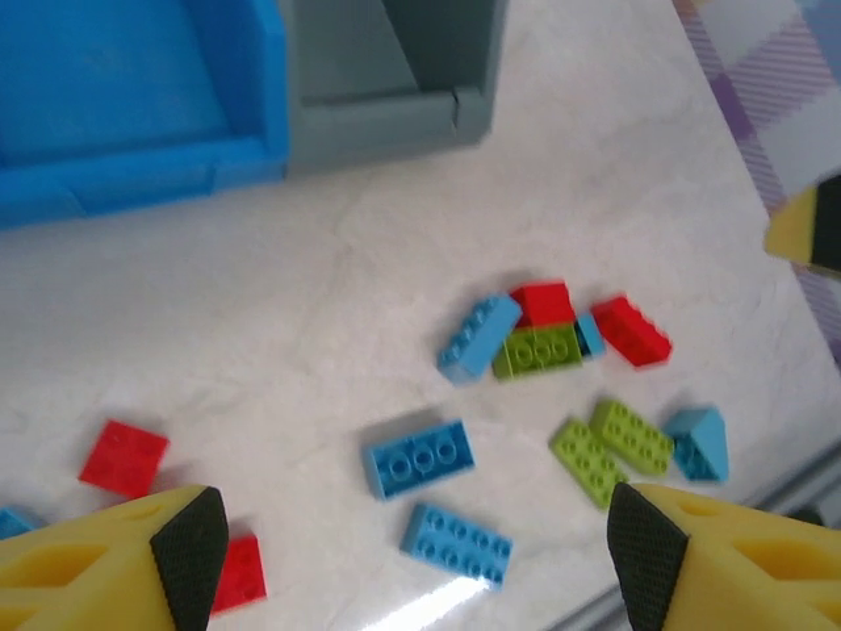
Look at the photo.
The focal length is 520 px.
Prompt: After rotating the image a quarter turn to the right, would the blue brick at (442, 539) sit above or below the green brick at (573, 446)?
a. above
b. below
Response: a. above

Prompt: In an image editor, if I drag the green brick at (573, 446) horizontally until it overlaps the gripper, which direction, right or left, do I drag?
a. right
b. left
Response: b. left

